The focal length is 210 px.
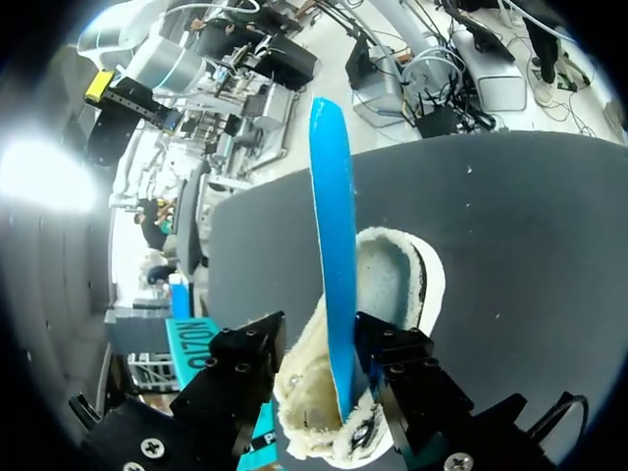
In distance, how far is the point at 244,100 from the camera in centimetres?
146.4

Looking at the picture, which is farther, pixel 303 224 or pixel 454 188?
pixel 303 224

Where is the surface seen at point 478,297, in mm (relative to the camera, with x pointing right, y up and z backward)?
(117, -41, -116)

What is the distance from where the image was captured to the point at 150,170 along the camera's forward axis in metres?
1.612

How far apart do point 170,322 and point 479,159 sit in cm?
73.6

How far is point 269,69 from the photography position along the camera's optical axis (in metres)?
1.371

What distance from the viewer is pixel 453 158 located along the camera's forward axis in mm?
136

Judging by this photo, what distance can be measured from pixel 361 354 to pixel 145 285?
534.1cm

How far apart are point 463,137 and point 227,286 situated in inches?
20.43

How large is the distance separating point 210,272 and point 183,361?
0.323 meters

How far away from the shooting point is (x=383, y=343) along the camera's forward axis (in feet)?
0.265

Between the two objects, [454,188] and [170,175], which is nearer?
[454,188]

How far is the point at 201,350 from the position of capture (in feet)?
1.221

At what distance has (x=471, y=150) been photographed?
4.89 inches

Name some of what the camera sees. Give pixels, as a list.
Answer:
- thin blue foam insole [333, 196]

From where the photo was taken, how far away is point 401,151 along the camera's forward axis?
0.173 metres

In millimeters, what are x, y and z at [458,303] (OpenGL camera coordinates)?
(105, -47, -127)

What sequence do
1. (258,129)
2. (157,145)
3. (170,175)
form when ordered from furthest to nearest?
(170,175) → (258,129) → (157,145)
